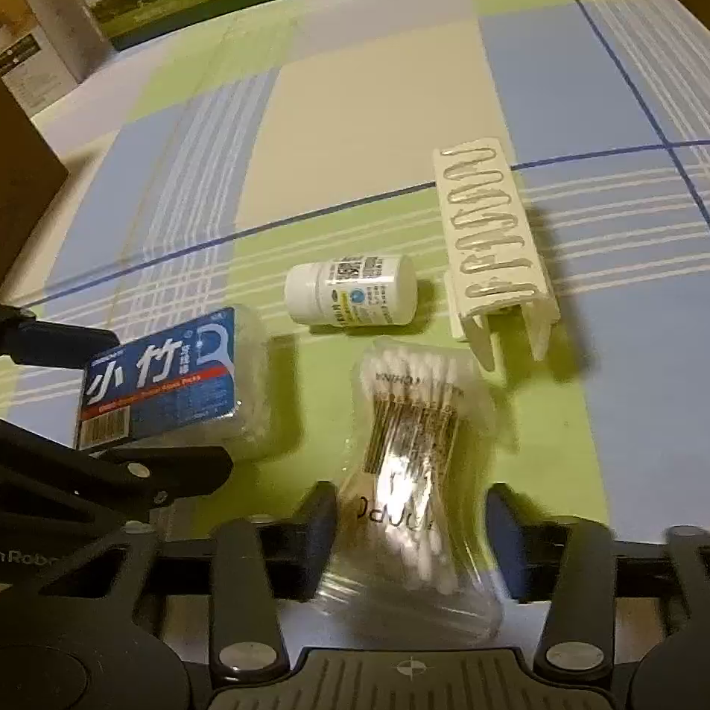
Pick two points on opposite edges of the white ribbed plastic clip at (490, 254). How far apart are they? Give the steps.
Actual size: about 2.8 cm
Opposite edges: (448, 266), (534, 243)
Apparent size = sqrt((534 - 448)^2 + (266 - 243)^2) = 89 px
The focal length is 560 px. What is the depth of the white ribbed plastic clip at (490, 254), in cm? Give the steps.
Depth = focal length * actual size / apparent size = 560 * 2.8 / 89 = 17.6 cm
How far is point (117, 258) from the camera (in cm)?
29.3
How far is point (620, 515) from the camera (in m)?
0.162
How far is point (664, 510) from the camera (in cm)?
15.8
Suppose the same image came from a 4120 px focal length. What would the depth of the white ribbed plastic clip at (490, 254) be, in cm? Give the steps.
Depth = focal length * actual size / apparent size = 4120 * 2.8 / 89 = 129.6 cm
